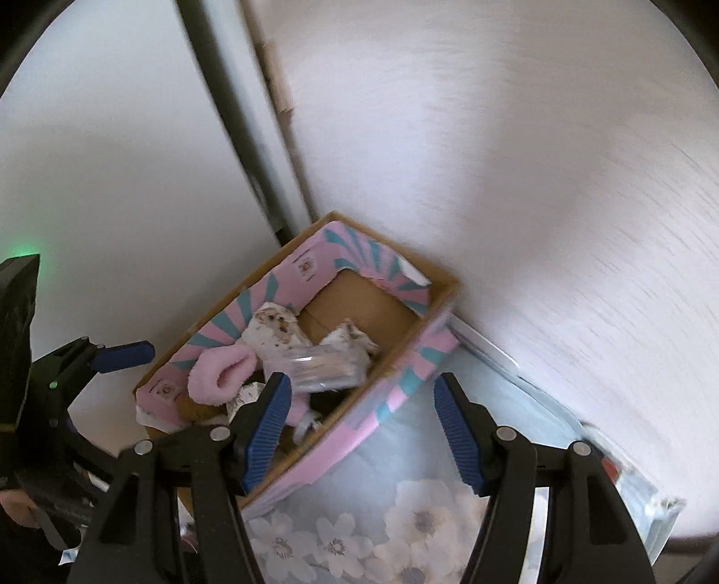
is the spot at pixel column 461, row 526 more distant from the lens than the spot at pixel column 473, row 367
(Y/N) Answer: N.
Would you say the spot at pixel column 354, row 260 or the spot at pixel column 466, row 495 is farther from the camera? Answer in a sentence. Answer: The spot at pixel column 354, row 260, it's more distant.
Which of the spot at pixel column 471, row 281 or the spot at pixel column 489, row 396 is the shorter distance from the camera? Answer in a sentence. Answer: The spot at pixel column 471, row 281 is nearer the lens.
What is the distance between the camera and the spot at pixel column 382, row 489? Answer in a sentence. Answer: That's 226 mm.
